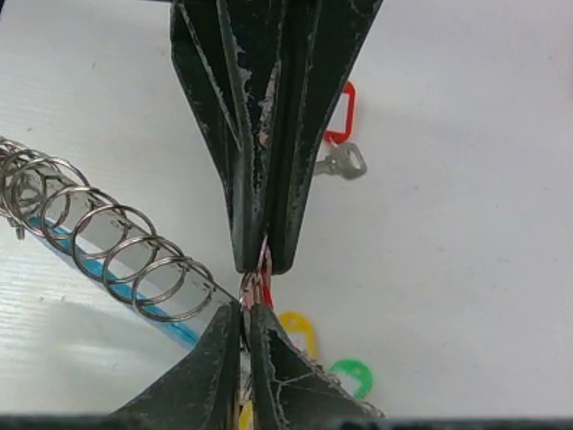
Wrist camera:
Which direction, right or left, gets the coil near column 33, row 189 over to the red tag near column 341, row 131?
A: right
B: left
A
Moving the coil near column 33, row 189 so it sits at the red tag near column 341, row 131: farther from the camera, or closer to the camera?
A: closer
B: farther
B
